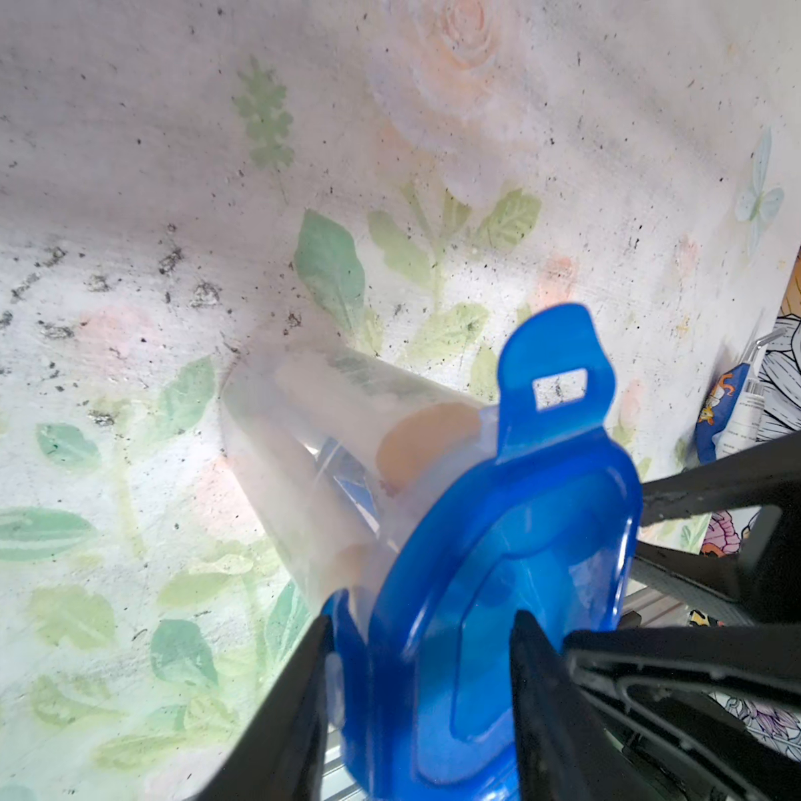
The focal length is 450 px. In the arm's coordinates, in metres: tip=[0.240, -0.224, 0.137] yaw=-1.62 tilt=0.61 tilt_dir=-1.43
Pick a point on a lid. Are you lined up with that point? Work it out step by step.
Lid: at (494, 553)
Where the gripper would land if lowered vertically: (427, 642)
Error right in the image ≈ 0.012 m
Error up in the image ≈ 0.020 m
Image right, in the arm's axes = (cos(yaw), sin(yaw)) = (cos(-1.62), sin(-1.62)) = (-0.049, -0.999)
Image up, in the arm's axes = (-sin(yaw), cos(yaw)) = (0.999, -0.049)
Move = error right × image right + error up × image up = 0.012 × (-0.049, -0.999) + 0.020 × (0.999, -0.049) = (0.019, -0.013) m
Target = tip + move = (0.240, -0.224) + (0.019, -0.013) = (0.259, -0.237) m
Length of the move = √(0.019² + (-0.013)²) = 0.023 m
Lined up (within 0.02 m)? 0.023 ≥ 0.02, so no
